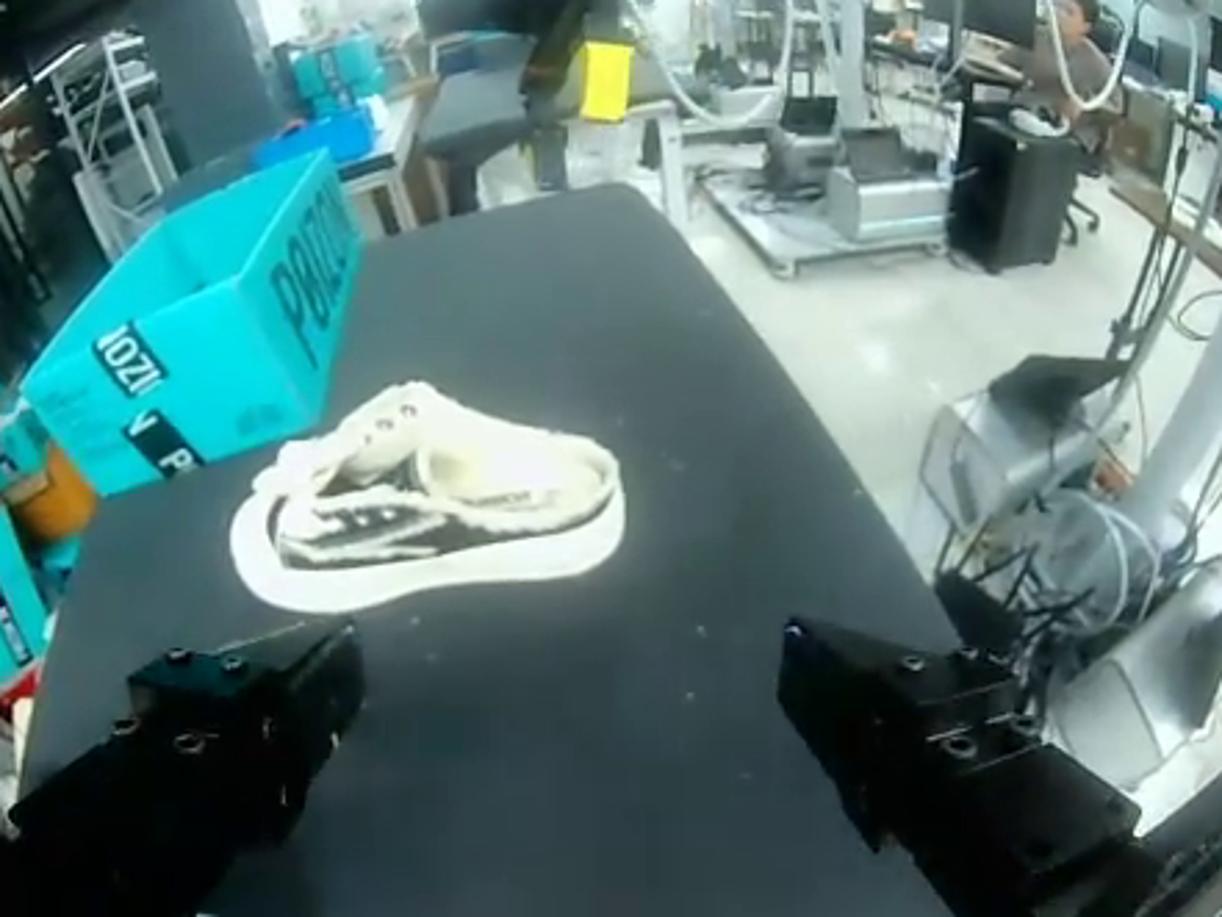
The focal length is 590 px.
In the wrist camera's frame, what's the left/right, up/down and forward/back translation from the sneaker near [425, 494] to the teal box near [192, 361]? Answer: left: 9.1 inches, then up: 3.5 inches, then forward: 4.0 inches
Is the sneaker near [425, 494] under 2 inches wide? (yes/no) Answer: no
